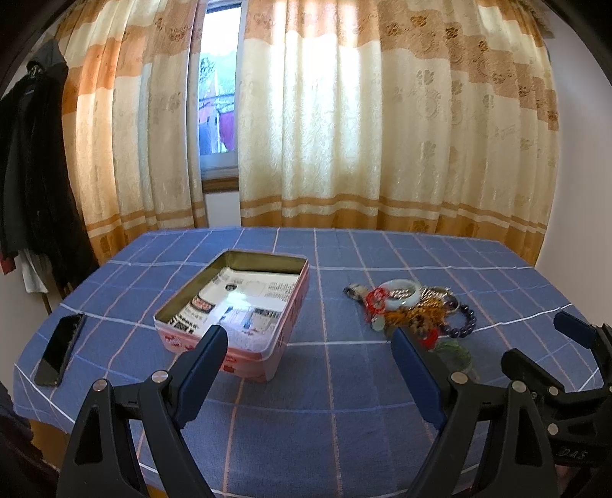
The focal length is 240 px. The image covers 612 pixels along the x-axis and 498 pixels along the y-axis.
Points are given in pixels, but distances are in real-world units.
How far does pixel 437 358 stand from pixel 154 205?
100.8 cm

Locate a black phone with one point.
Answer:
[61, 347]

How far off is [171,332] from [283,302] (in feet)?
0.55

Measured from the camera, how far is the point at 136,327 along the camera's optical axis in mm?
265

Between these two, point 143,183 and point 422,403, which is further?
point 143,183

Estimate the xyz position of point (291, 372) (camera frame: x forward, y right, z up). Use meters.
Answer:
(0.231, -0.018, -0.114)

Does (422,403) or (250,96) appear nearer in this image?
(422,403)

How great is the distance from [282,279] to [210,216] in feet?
2.51

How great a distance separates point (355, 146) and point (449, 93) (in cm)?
50.5

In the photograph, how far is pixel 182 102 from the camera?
2.068 feet

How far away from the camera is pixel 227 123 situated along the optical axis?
35.66 inches

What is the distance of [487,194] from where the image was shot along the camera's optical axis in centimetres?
91.9

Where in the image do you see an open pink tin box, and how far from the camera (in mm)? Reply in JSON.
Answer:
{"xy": [237, 314], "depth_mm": 313}

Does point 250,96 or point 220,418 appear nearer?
point 220,418

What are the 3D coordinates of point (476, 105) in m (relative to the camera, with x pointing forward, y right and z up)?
(0.715, 0.813, 0.768)

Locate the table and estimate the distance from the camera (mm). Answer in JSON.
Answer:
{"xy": [344, 414], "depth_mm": 186}

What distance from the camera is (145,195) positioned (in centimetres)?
78.7

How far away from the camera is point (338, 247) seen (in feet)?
1.68

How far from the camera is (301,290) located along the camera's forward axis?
12.60 inches

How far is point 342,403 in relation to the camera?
0.643ft
